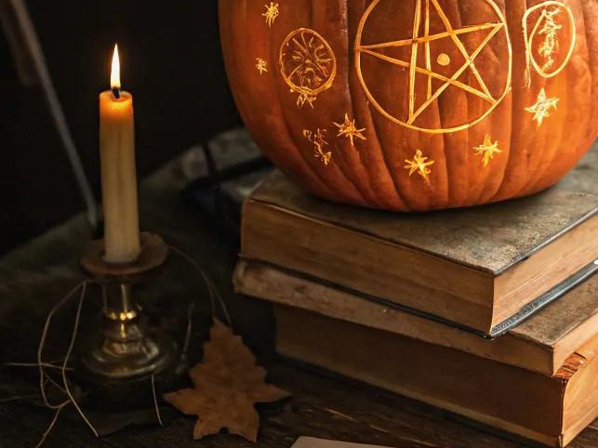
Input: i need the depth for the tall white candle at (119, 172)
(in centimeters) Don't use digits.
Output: one hundred sixty-one centimetres
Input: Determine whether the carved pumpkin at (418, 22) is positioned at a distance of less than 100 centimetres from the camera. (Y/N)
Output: N
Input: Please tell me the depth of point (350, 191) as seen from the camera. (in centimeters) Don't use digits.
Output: one hundred sixty-three centimetres
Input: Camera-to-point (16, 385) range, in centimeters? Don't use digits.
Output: one hundred sixty-eight centimetres
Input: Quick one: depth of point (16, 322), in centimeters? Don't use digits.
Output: one hundred seventy-six centimetres
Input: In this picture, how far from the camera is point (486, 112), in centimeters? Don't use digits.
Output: one hundred fifty-eight centimetres
